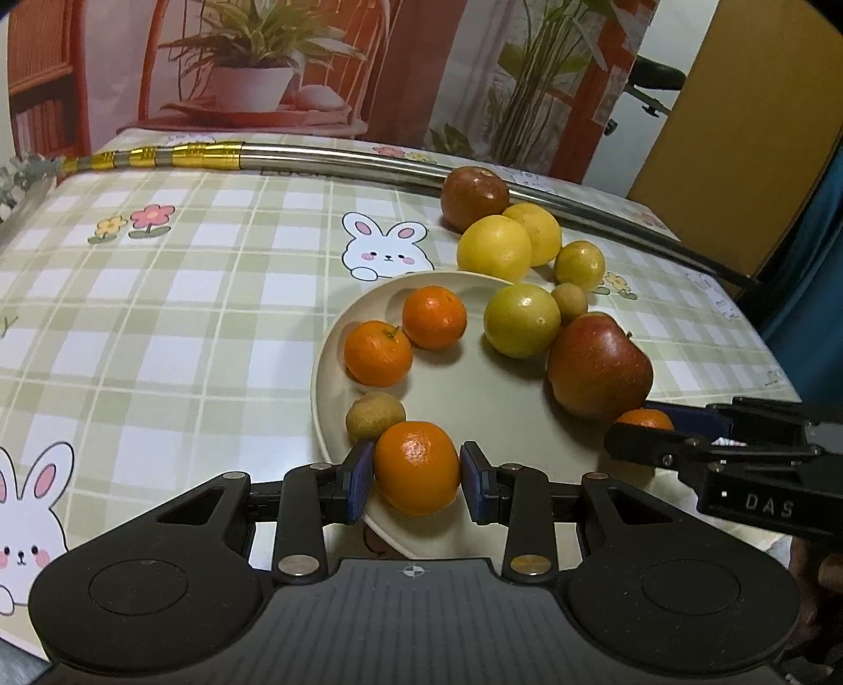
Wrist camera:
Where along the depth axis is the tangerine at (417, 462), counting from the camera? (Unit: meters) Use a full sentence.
Relative to the camera, the tangerine at (417, 462) sits at a depth of 0.134 m.
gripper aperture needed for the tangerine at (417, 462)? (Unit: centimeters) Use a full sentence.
The tangerine at (417, 462) measures 3.1 cm across.
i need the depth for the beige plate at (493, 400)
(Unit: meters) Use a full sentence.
The camera sees the beige plate at (493, 400) at a depth of 0.221 m.
